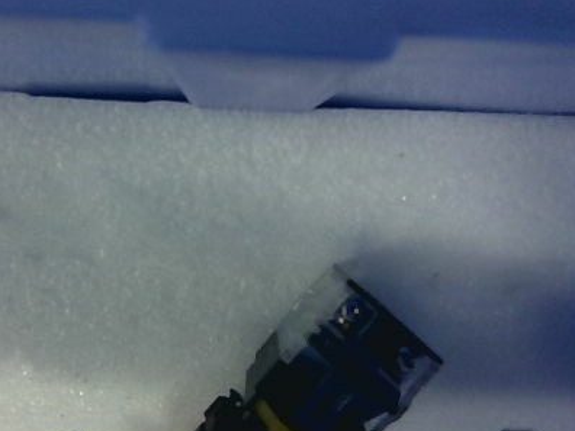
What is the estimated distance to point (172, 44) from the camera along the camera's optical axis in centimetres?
7.7

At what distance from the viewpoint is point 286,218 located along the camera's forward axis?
189 millimetres

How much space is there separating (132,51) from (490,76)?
60 millimetres

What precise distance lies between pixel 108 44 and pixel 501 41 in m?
0.051

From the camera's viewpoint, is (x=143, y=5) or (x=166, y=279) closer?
(x=143, y=5)

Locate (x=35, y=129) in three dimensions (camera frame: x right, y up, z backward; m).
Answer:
(-0.070, 0.024, -0.182)

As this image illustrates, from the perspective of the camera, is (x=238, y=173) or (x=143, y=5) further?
(x=238, y=173)

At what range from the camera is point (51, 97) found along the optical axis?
182mm

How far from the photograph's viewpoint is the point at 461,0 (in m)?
0.079

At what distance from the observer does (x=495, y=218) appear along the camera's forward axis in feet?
0.634

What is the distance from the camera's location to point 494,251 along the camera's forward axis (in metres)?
0.194

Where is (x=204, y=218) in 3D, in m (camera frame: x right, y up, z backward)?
(-0.023, -0.001, -0.187)

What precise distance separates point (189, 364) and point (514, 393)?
93 mm

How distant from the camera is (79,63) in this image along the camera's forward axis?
4.65 inches

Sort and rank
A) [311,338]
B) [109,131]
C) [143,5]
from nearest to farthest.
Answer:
[143,5]
[311,338]
[109,131]

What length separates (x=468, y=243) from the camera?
7.61 inches

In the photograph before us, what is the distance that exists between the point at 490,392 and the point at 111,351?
0.357ft

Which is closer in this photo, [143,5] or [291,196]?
[143,5]

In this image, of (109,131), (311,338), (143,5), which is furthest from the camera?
(109,131)

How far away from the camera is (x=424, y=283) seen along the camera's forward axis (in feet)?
0.635

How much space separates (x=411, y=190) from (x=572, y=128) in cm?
4.8

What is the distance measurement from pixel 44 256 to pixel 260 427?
78mm

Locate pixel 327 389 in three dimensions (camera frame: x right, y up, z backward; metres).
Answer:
(0.009, -0.040, -0.158)
